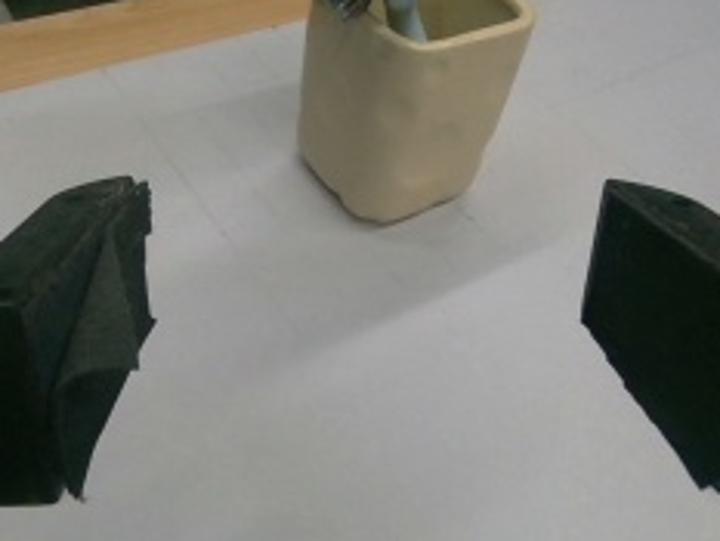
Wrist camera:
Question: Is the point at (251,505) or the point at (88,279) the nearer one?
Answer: the point at (88,279)

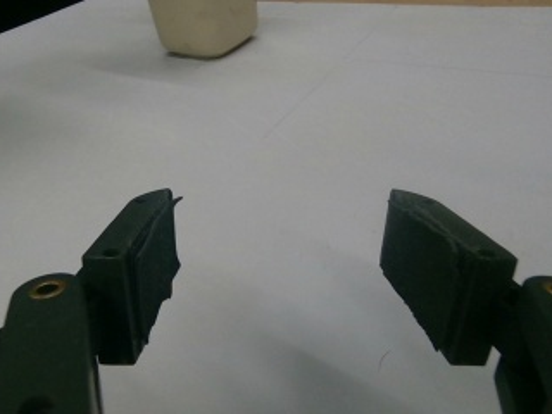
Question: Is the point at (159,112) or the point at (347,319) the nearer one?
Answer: the point at (347,319)

